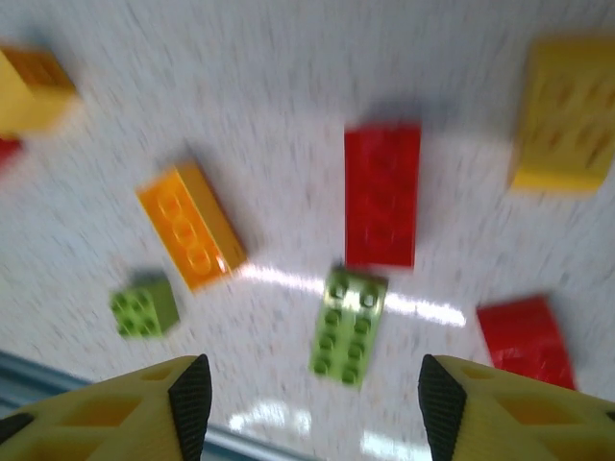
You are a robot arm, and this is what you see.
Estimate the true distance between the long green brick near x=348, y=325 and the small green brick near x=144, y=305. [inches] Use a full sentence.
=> As the crow flies, the long green brick near x=348, y=325 to the small green brick near x=144, y=305 is 4.8 in.
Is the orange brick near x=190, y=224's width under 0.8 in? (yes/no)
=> No.
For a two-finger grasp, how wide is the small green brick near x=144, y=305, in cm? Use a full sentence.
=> For the small green brick near x=144, y=305, the width is 3.6 cm.
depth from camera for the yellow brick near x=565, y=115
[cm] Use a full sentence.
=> The yellow brick near x=565, y=115 sits 14.0 cm from the camera.
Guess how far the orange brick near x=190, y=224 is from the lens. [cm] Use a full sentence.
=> In camera coordinates, the orange brick near x=190, y=224 has a depth of 19.8 cm.
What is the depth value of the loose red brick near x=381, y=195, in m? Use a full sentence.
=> The estimated depth of the loose red brick near x=381, y=195 from the camera is 0.165 m.
